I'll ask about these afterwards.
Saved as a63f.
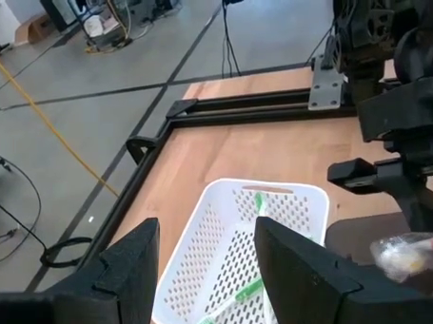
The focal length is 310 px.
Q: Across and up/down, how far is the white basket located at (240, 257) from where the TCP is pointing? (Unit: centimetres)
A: right: 7.2 cm; down: 18.0 cm
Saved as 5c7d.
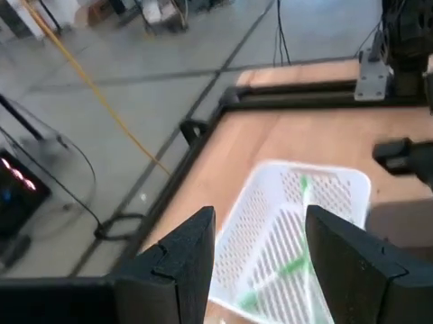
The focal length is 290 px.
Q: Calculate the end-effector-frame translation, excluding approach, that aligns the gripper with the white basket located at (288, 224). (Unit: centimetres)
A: right: 6.8 cm; down: 16.3 cm
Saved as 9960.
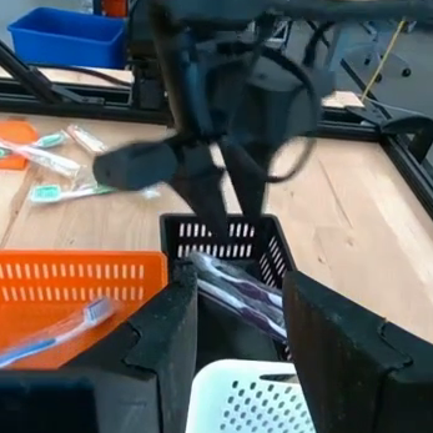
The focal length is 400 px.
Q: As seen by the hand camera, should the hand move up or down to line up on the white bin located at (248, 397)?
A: down
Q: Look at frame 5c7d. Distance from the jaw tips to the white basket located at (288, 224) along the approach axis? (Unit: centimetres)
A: 26.0 cm
